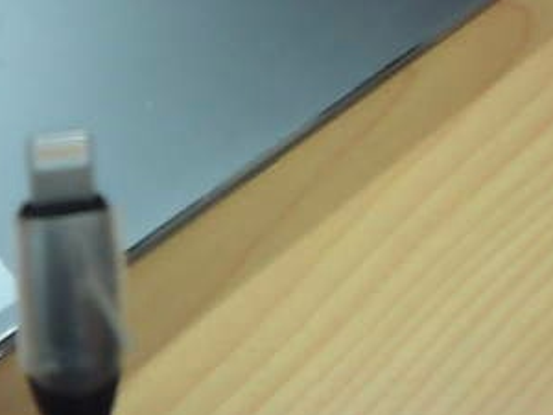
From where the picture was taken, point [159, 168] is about 7 in away.
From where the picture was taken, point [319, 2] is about 8 in away.
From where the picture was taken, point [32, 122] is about 7 in away.
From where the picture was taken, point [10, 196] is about 6 in away.
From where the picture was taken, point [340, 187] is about 8 in away.
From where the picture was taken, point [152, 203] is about 7 in away.
